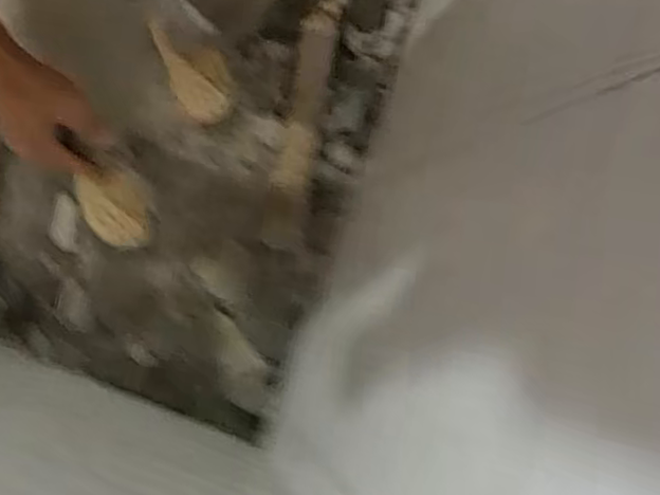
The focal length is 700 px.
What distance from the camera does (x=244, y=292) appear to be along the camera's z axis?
1.389 metres

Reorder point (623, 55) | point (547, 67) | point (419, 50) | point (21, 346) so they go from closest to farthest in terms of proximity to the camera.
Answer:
point (623, 55) < point (547, 67) < point (21, 346) < point (419, 50)

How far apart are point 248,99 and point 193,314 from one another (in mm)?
431

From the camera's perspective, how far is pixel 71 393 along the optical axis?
2.875 ft

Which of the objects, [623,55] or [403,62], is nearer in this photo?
[623,55]

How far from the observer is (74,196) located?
4.302ft

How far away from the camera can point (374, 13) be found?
145.6 centimetres

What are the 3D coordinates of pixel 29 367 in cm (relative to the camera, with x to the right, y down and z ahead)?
(-38.8, 15.8, 88.1)

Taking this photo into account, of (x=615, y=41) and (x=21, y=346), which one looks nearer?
(x=615, y=41)

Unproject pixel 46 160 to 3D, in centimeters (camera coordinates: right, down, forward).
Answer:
(-56.0, -16.4, 130.1)

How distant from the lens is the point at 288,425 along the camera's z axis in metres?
1.258

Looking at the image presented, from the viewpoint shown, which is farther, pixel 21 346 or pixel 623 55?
pixel 21 346

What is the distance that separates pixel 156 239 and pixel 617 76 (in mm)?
934

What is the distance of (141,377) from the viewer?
1285 mm

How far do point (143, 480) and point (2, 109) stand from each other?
79.9cm

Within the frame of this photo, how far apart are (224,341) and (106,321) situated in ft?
0.745

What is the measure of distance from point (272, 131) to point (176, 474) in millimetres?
699

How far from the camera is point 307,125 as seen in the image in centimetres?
138.0

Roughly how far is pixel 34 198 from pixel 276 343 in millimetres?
538

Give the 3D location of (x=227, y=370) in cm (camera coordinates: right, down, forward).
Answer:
(-19.9, 22.4, 134.9)

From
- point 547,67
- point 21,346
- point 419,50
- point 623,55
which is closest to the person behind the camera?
point 623,55

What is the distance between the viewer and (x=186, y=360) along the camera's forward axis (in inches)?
52.38

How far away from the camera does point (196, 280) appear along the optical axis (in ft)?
4.476
